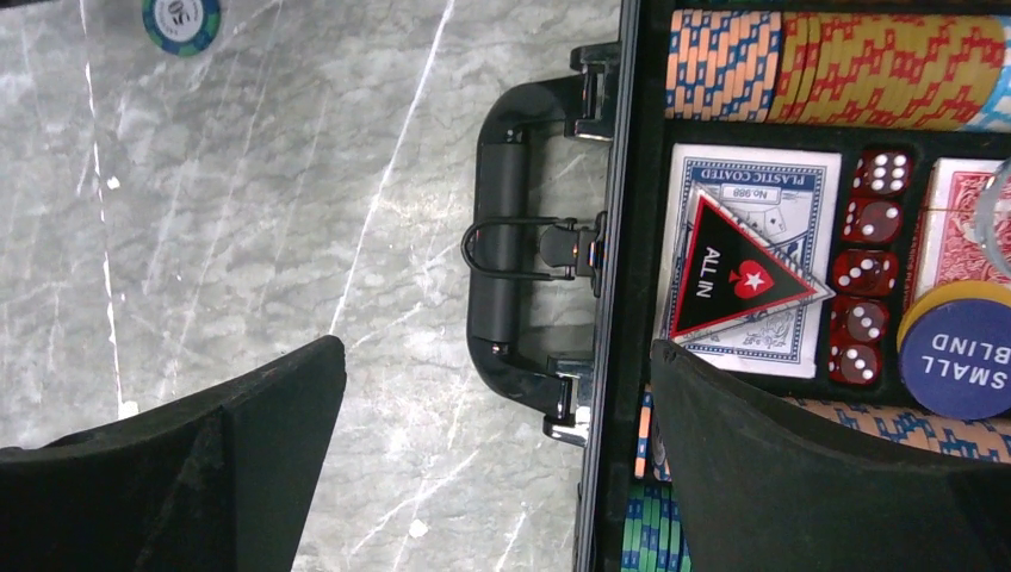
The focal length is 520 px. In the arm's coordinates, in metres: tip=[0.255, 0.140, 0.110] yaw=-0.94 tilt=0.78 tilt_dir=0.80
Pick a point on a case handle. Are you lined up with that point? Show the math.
Case handle: at (501, 203)
Going straight down, the gripper lands at: (537, 301)
Offset right in the image ≈ -0.014 m
Offset up in the image ≈ 0.046 m
Image right, in the arm's axes = (cos(yaw), sin(yaw)) = (cos(-0.94), sin(-0.94)) = (0.590, -0.808)
Image up, in the arm's axes = (-sin(yaw), cos(yaw)) = (0.808, 0.590)
Move = offset right · image right + offset up · image up = -0.014 · (0.590, -0.808) + 0.046 · (0.808, 0.590) = (0.029, 0.038) m
New position = tip + move = (0.255, 0.140) + (0.029, 0.038) = (0.284, 0.178) m
Length of the move = √(0.029² + 0.038²) = 0.048 m
Lined up (within 0.02 m)? 0.048 ≥ 0.02, so no
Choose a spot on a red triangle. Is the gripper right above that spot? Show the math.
Red triangle: at (732, 280)
Going straight down, the gripper lands at: (537, 301)
Offset right in the image ≈ 0.082 m
Offset up in the image ≈ 0.014 m
Image right, in the arm's axes = (cos(yaw), sin(yaw)) = (cos(-0.94), sin(-0.94)) = (0.590, -0.808)
Image up, in the arm's axes = (-sin(yaw), cos(yaw)) = (0.808, 0.590)
Move = offset right · image right + offset up · image up = 0.082 · (0.590, -0.808) + 0.014 · (0.808, 0.590) = (0.060, -0.058) m
New position = tip + move = (0.255, 0.140) + (0.060, -0.058) = (0.315, 0.082) m
Length of the move = √(0.060² + (-0.058)²) = 0.083 m
Lined up (within 0.02 m)? 0.083 ≥ 0.02, so no
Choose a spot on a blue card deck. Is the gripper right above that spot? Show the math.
Blue card deck: at (715, 179)
Going straight down, the gripper lands at: (537, 301)
Offset right in the image ≈ 0.075 m
Offset up in the image ≈ 0.055 m
Image right, in the arm's axes = (cos(yaw), sin(yaw)) = (cos(-0.94), sin(-0.94)) = (0.590, -0.808)
Image up, in the arm's axes = (-sin(yaw), cos(yaw)) = (0.808, 0.590)
Move = offset right · image right + offset up · image up = 0.075 · (0.590, -0.808) + 0.055 · (0.808, 0.590) = (0.089, -0.028) m
New position = tip + move = (0.255, 0.140) + (0.089, -0.028) = (0.344, 0.112) m
Length of the move = √(0.089² + (-0.028)²) = 0.093 m
Lined up (within 0.02 m)? 0.093 ≥ 0.02, so no
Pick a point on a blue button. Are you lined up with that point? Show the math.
Blue button: at (960, 359)
Going straight down, the gripper lands at: (537, 301)
Offset right in the image ≈ 0.169 m
Offset up in the image ≈ -0.014 m
Image right, in the arm's axes = (cos(yaw), sin(yaw)) = (cos(-0.94), sin(-0.94)) = (0.590, -0.808)
Image up, in the arm's axes = (-sin(yaw), cos(yaw)) = (0.808, 0.590)
Move = offset right · image right + offset up · image up = 0.169 · (0.590, -0.808) + (-0.014) · (0.808, 0.590) = (0.088, -0.145) m
New position = tip + move = (0.255, 0.140) + (0.088, -0.145) = (0.343, -0.005) m
Length of the move = √(0.088² + (-0.145)²) = 0.170 m
Lined up (within 0.02 m)? 0.170 ≥ 0.02, so no
